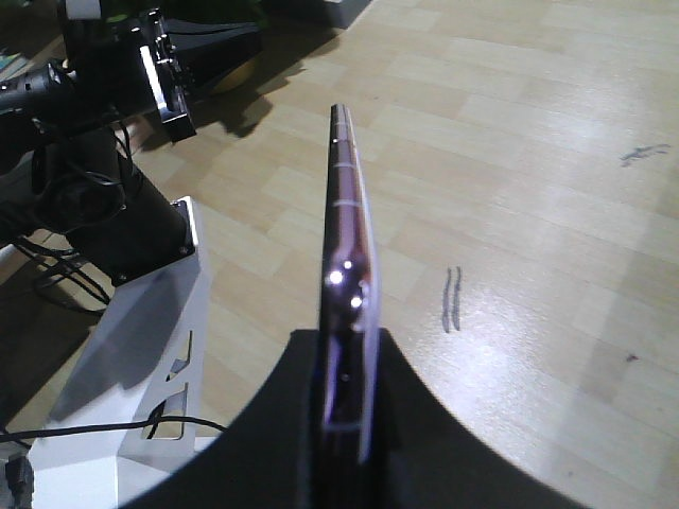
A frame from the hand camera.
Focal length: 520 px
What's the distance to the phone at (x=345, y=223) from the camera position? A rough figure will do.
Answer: About 0.10 meters from the camera.
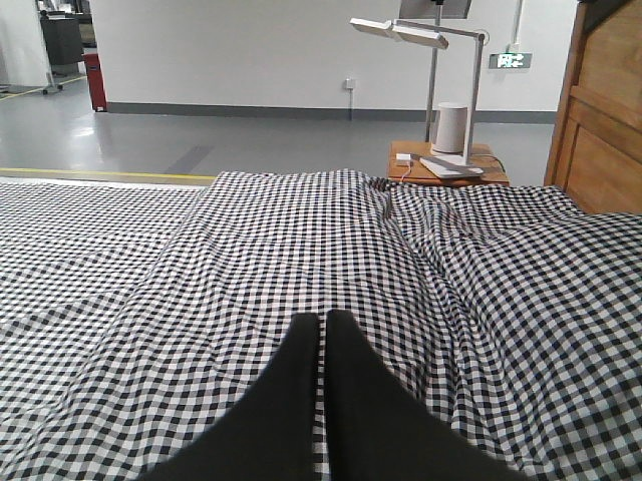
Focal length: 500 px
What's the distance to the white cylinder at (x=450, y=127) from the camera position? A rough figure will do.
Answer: About 1.86 meters from the camera.
